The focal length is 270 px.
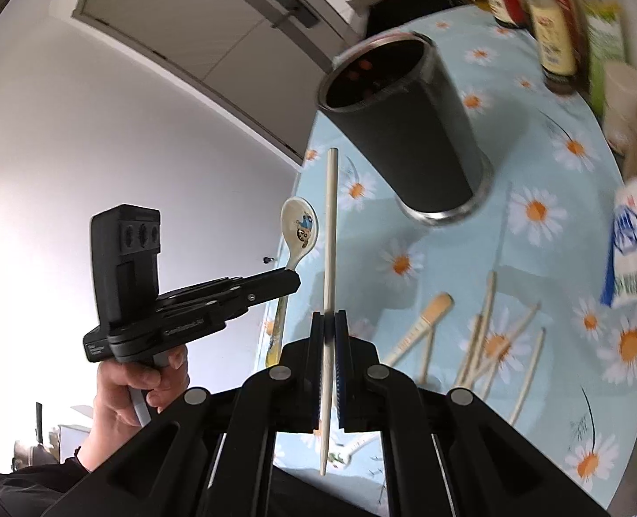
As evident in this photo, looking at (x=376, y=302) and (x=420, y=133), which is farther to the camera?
(x=376, y=302)

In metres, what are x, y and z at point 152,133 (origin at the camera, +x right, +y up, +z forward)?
(-0.900, 0.663, 1.142)

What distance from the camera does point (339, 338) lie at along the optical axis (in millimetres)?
100

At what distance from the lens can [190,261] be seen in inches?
52.57

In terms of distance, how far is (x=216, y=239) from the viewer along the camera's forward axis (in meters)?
1.464

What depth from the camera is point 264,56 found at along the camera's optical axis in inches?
41.82

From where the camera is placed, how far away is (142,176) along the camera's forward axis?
112.0 centimetres

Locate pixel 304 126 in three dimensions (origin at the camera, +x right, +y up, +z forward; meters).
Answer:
(-0.093, 0.816, 1.540)

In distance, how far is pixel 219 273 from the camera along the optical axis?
147.3cm

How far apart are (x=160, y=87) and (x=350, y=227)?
156.0 cm

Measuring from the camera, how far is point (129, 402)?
0.540ft

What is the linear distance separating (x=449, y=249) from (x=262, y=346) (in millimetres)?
283

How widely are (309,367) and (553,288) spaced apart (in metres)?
0.218

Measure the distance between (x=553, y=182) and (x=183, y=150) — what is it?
1.575 meters

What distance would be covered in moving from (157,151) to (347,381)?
4.995 ft

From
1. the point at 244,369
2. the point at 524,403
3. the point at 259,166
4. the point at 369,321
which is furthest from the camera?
the point at 259,166

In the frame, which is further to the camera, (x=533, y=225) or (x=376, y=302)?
(x=376, y=302)

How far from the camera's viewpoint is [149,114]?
111.0 cm

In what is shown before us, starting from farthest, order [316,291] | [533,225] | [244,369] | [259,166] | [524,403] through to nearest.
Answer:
[259,166], [244,369], [316,291], [533,225], [524,403]

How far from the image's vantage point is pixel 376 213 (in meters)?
0.323

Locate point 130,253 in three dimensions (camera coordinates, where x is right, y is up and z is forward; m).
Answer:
(-0.136, 0.003, 0.162)

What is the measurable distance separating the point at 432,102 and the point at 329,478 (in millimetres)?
366

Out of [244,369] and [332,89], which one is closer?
[332,89]
